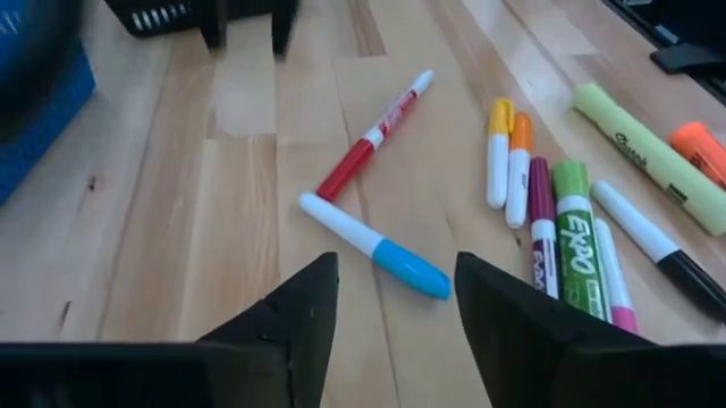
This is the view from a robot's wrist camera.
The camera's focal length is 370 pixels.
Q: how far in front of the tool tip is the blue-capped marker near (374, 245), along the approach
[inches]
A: 2.3 inches
